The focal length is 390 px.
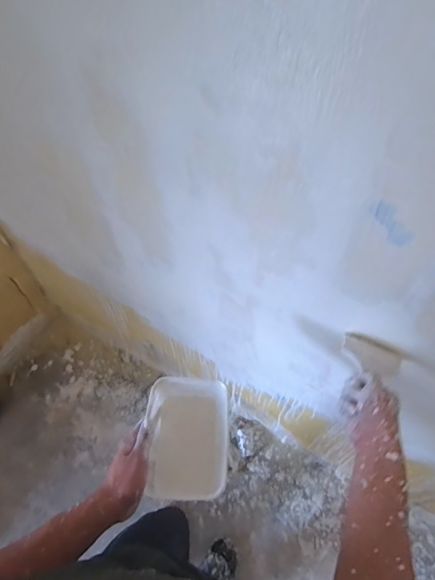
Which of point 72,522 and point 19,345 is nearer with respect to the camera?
point 72,522

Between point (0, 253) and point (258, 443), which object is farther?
point (258, 443)

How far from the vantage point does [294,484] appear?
132.4 centimetres

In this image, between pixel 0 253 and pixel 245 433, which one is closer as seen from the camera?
pixel 0 253

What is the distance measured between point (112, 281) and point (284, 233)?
66.2 centimetres

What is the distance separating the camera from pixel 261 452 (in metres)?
1.38

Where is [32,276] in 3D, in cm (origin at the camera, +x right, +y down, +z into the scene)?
(-67.9, -5.1, 141.9)

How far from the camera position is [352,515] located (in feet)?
1.44

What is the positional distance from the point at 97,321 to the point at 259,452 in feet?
2.67

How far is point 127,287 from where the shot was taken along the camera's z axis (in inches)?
42.97

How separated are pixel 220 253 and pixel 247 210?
0.480ft

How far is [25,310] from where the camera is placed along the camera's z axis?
1.48 metres

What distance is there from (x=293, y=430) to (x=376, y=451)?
83.4 cm

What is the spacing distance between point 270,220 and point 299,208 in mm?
61

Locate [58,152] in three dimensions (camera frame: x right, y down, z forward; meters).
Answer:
(-0.440, -0.380, 1.066)

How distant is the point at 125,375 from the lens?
1.51 meters

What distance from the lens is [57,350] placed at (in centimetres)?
157.3

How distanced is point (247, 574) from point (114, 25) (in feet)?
5.04

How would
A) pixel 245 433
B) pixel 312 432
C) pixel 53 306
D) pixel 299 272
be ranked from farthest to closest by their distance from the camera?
pixel 53 306 > pixel 245 433 > pixel 312 432 > pixel 299 272

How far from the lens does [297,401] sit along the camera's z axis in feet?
3.45

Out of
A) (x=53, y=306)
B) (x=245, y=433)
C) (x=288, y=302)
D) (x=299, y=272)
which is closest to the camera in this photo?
(x=299, y=272)

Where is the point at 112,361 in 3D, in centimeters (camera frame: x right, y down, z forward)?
(-42.2, 28.7, 154.4)

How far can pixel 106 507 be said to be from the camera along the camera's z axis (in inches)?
18.77
